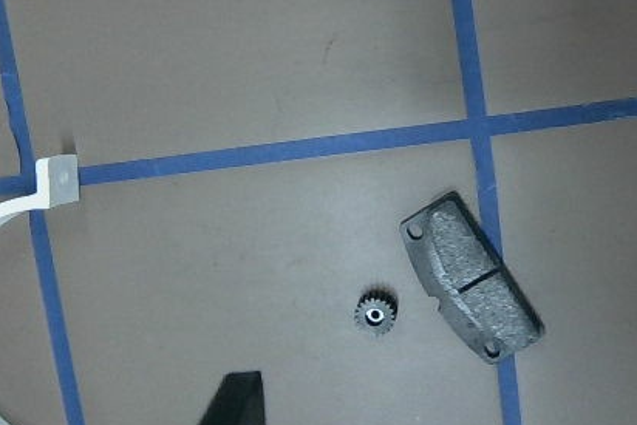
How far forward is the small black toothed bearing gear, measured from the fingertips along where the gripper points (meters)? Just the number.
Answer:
0.212
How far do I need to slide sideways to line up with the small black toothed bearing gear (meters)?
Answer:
left by 0.039
